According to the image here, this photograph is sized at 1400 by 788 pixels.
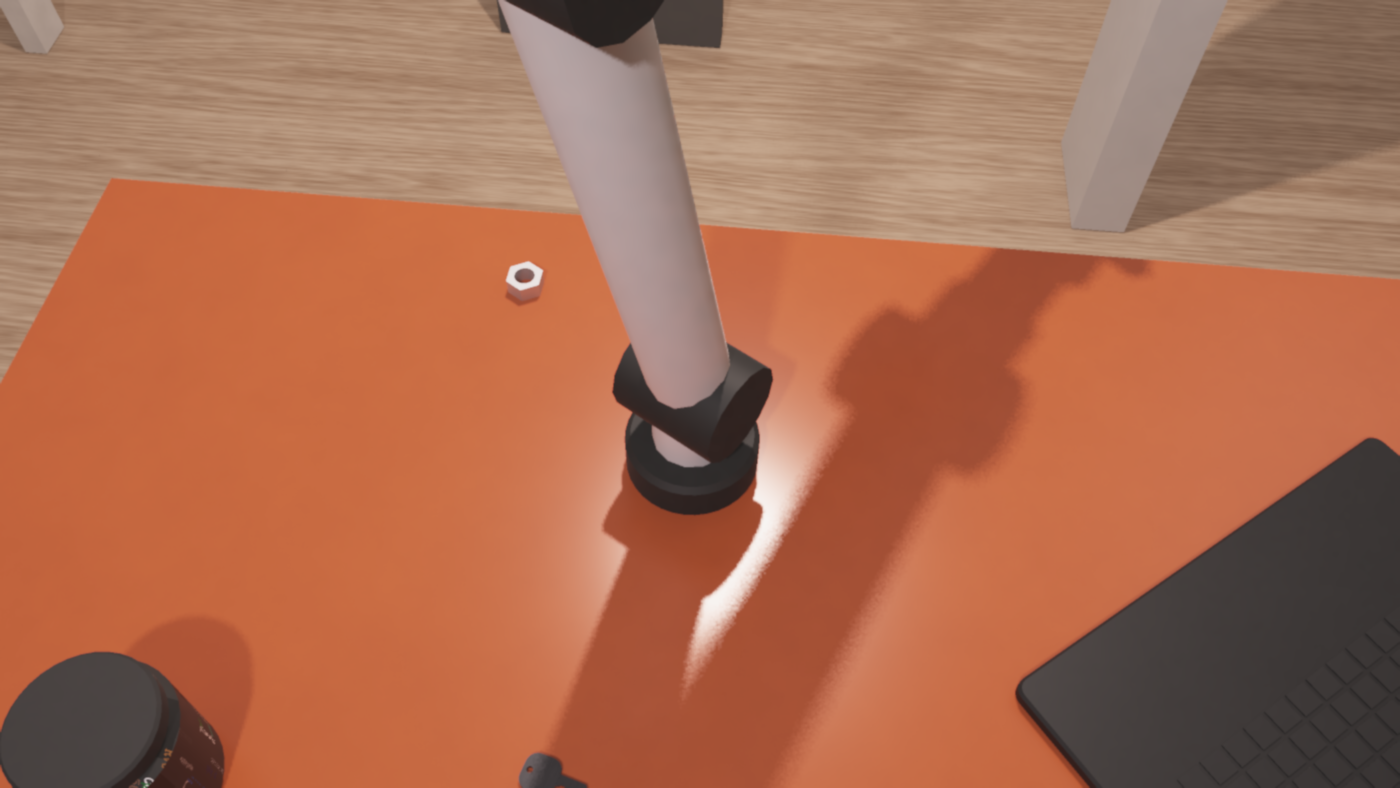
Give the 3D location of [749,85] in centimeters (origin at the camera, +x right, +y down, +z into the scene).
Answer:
(9.2, -57.3, 217.9)

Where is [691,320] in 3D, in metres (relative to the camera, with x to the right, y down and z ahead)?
(-0.005, -0.040, 0.632)

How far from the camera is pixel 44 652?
0.745 m

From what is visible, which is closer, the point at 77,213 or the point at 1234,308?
the point at 1234,308

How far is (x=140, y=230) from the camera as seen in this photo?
954 millimetres

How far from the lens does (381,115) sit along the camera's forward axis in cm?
211.9

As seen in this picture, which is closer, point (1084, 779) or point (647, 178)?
point (647, 178)

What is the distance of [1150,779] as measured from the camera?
696 millimetres

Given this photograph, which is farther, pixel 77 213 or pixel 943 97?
pixel 943 97

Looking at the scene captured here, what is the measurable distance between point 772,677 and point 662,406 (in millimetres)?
185

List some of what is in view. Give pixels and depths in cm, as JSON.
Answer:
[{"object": "key", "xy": [545, 773], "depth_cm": 70.1}]

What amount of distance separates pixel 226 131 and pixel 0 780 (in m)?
1.614

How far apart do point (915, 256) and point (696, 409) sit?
313 millimetres

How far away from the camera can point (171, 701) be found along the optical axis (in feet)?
2.101

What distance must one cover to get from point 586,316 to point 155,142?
4.935ft

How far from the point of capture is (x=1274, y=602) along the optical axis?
76.3cm

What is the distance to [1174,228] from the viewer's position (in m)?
1.984

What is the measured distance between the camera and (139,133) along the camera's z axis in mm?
2084
